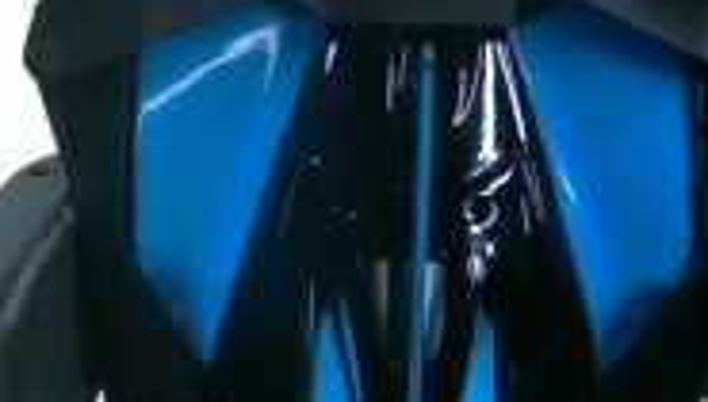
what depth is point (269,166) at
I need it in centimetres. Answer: 7.3
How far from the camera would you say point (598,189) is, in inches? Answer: 2.9
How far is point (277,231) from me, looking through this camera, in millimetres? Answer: 73
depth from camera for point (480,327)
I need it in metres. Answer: 0.073
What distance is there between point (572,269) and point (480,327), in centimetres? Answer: 0.9
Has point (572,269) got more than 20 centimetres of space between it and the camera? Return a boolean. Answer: false
